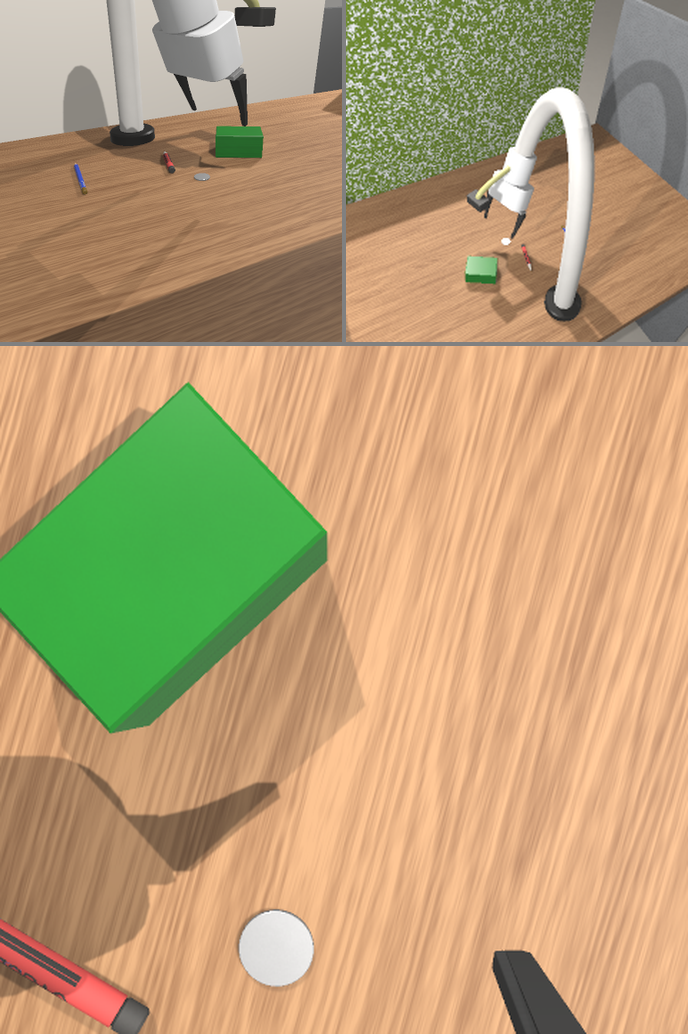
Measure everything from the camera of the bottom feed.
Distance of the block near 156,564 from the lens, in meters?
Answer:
About 0.165 meters from the camera.
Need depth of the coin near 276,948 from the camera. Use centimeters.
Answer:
20.4 centimeters, roughly.
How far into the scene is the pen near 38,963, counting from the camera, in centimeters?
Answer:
About 19.4 centimeters.
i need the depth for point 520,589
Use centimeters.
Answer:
It's roughly 20.8 centimeters from the lens.
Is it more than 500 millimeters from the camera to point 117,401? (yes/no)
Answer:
no
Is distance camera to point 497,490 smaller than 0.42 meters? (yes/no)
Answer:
yes
